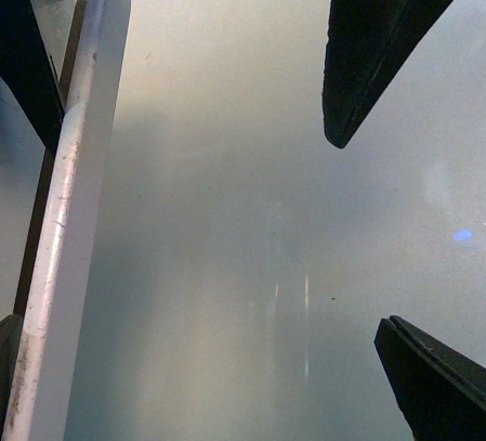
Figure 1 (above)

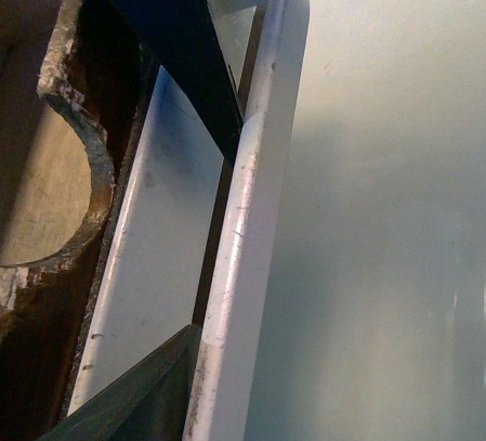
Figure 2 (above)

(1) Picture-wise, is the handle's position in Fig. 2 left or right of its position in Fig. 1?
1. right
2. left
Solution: 1
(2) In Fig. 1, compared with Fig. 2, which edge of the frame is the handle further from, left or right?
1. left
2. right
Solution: 2
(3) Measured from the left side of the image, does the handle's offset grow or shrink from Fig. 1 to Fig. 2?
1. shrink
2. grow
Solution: 2
